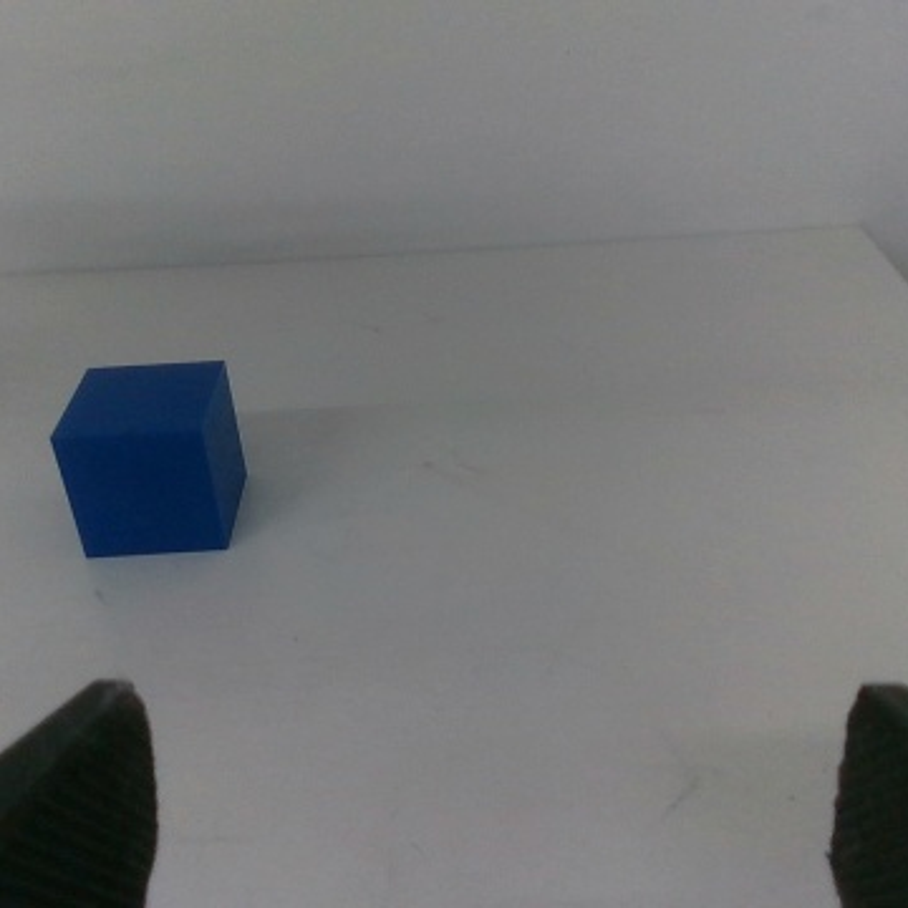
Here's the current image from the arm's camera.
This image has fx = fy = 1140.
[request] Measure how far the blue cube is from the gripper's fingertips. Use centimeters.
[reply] 28.5
